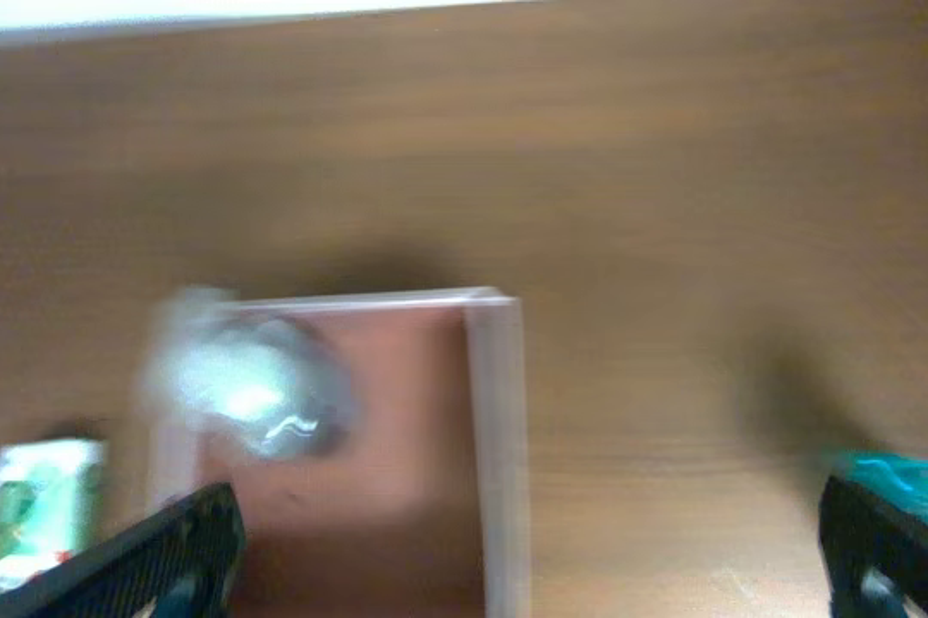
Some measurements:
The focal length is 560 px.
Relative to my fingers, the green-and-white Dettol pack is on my left.
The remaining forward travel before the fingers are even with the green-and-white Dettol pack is 8.8 inches.
